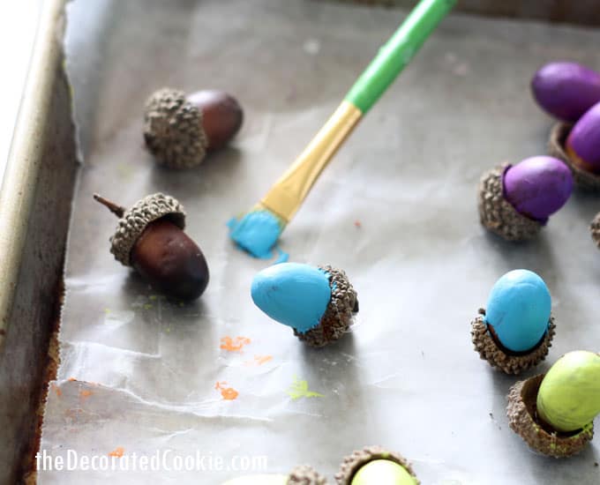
Q1. Depth estimate for the surface at (x=273, y=108), please. A rough figure will do. Answer in a sentence.
A1. The estimated depth of the surface at (x=273, y=108) from the camera is 36 cm.

Q2. From where this photo was taken, how far away is the turquoise acorn located at (x=515, y=323)? A rough figure will do. Answer in a sentence.
A2. Measured from the camera, the turquoise acorn located at (x=515, y=323) is 27 cm away.

Q3. Report the depth value at the gold metal ferrule located at (x=311, y=163). A rough figure will do. Answer in a sentence.
A3. Seen from the camera, the gold metal ferrule located at (x=311, y=163) lies at a depth of 32 cm.

Q4. What's the straight distance from the gold metal ferrule located at (x=311, y=163) over to the blue painted acorn located at (x=307, y=300)? A rough figure will do. Answer in a sentence.
A4. The actual distance between the gold metal ferrule located at (x=311, y=163) and the blue painted acorn located at (x=307, y=300) is close to 5 cm.

Q5. What distance is the blue painted acorn located at (x=307, y=300) from the camera at? A rough figure will do. Answer in a sentence.
A5. The blue painted acorn located at (x=307, y=300) lies at roughly 28 cm from the camera.

Q6. What distance is there between the acorn located at (x=159, y=246) and the acorn cap located at (x=535, y=429)? A rough figure will do. Answer in a sentence.
A6. In the real scene, the acorn located at (x=159, y=246) and the acorn cap located at (x=535, y=429) are separated by 10 cm, point to point.

Q7. Compute the depth of the surface at (x=41, y=94) in camera coordinates. A rough figure will do. Answer in a sentence.
A7. From the lens, the surface at (x=41, y=94) is about 30 cm away.

